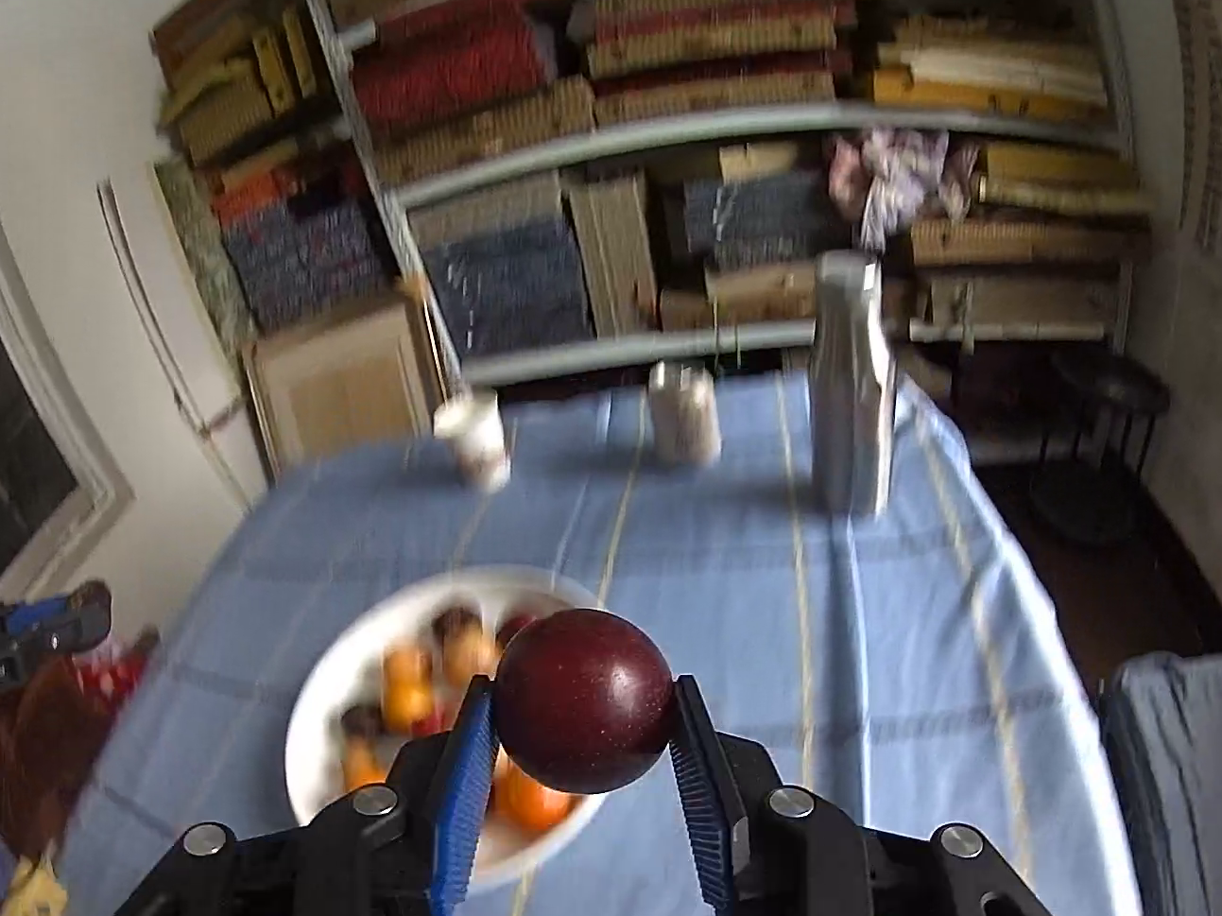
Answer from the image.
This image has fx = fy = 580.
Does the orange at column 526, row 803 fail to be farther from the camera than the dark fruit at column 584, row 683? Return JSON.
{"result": "no"}
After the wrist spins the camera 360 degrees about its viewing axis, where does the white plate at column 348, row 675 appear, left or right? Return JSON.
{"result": "left"}
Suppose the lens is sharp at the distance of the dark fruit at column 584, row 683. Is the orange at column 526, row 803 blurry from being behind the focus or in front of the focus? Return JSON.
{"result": "behind the focus"}
